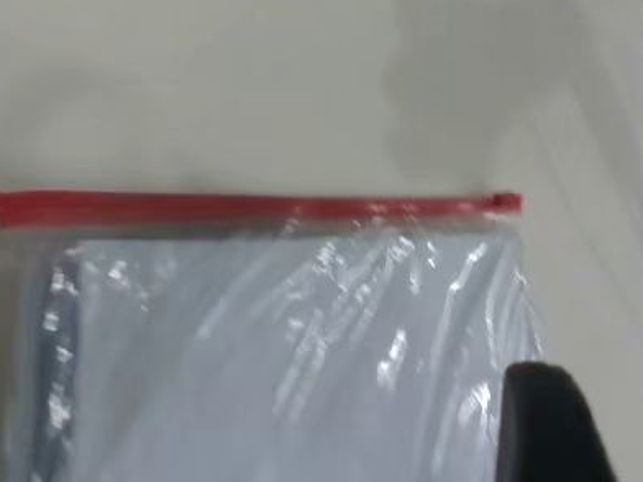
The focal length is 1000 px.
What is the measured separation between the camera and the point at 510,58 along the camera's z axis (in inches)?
23.83

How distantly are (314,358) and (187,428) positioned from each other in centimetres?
7.0

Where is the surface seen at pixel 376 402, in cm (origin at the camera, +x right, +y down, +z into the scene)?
(2.1, 6.3, 39.2)

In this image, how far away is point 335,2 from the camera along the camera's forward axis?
0.46m

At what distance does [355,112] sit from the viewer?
1.489 ft

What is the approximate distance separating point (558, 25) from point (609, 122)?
83 mm

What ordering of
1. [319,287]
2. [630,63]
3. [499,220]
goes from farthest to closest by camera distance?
[630,63] → [499,220] → [319,287]

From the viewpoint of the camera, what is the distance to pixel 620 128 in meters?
0.73

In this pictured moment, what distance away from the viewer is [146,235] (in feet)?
1.11

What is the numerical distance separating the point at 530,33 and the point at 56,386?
1.463 ft

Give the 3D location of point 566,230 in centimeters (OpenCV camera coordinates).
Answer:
(14.9, -0.7, 60.8)

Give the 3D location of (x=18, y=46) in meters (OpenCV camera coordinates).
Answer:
(-0.095, -0.061, 0.315)

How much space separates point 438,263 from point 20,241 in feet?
0.69

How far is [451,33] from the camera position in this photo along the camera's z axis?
54.9cm

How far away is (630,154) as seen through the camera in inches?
28.69

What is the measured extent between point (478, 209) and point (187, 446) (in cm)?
25.8

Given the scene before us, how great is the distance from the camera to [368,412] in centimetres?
38.7

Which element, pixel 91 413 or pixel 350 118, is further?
pixel 350 118

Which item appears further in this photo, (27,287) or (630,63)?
(630,63)

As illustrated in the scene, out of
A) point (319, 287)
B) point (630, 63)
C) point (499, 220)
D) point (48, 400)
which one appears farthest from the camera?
point (630, 63)

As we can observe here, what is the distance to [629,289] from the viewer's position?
0.66 meters

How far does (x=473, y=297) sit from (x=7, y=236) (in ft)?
0.78
